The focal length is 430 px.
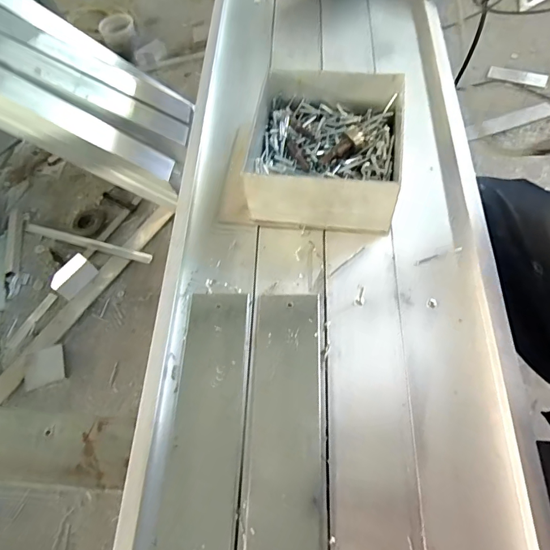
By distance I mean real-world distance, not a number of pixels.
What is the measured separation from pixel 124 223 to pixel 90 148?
24.3cm

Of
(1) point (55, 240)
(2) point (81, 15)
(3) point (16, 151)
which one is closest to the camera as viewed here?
(1) point (55, 240)

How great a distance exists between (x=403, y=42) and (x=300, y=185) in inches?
13.49

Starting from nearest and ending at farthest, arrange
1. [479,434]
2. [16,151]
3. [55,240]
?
[479,434], [55,240], [16,151]

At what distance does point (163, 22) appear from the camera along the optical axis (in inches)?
55.80

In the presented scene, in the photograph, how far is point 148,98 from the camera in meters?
1.102

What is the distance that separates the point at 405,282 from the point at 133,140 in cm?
84.0

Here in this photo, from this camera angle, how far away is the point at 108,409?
920 millimetres

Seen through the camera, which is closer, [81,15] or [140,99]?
[140,99]

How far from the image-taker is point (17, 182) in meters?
1.293

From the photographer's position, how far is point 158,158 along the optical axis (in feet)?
3.463

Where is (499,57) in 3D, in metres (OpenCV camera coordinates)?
(0.693, -0.670, 1.319)

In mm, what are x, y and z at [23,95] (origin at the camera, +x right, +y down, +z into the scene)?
(-531, -379, 904)

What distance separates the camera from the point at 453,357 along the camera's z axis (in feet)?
1.258

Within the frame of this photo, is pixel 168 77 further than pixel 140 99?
Yes

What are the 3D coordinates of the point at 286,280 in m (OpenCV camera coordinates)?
(0.012, 0.006, 0.438)

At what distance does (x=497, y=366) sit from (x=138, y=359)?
775 mm

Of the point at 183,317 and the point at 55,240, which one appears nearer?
the point at 183,317

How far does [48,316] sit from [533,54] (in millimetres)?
1597

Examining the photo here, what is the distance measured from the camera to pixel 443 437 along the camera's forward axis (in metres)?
0.358

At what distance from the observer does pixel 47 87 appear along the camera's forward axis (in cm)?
95.2

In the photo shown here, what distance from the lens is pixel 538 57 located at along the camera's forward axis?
1.316 m

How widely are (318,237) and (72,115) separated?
779mm
